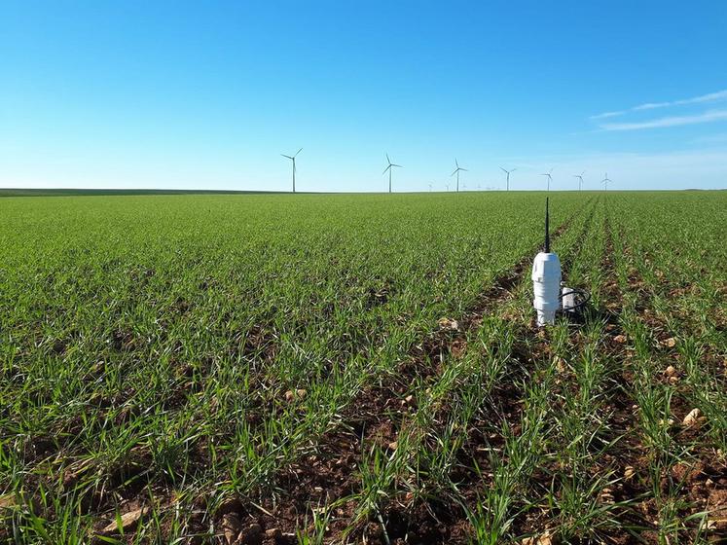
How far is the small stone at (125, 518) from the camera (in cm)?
247.5
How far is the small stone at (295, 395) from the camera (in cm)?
385.7
